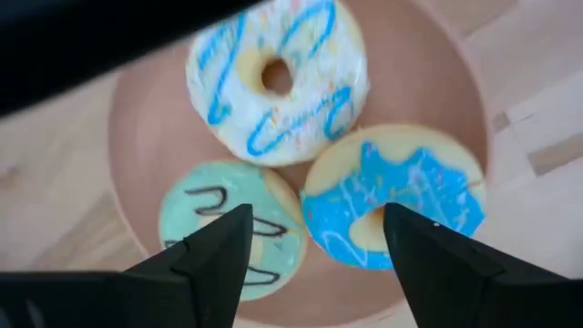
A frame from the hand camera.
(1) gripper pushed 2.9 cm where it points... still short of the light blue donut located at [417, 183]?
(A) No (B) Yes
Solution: (A) No
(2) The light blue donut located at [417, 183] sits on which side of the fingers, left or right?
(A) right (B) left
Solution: (A) right
